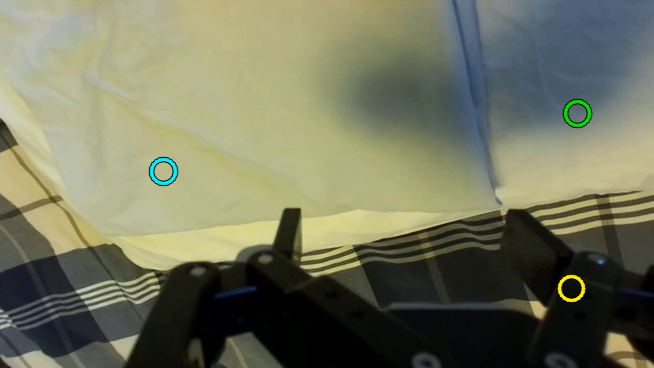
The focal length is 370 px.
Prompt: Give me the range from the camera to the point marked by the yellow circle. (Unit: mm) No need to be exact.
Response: about 94 mm

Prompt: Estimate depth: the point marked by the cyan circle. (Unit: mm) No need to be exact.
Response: about 316 mm

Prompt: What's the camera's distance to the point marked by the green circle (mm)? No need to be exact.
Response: about 214 mm

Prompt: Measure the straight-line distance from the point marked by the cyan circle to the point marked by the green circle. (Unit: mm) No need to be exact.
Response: about 301 mm

